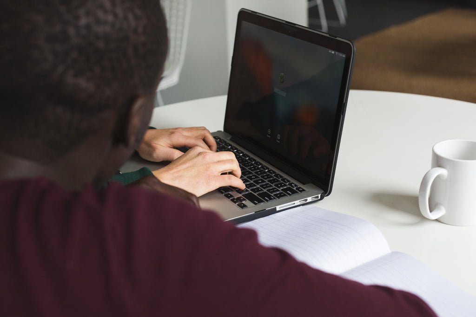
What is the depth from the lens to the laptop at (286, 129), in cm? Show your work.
Edges: (278, 18), (239, 223)
Physical size across the view ~ 30.2 cm
Size in the image = sqrt((278 - 239)**2 + (223 - 18)**2) = 209 px
Focal length ~ 1130 px
Distance = focal length * physical size / size in the image = 1130 * 30.2 / 209 = 163.3 cm
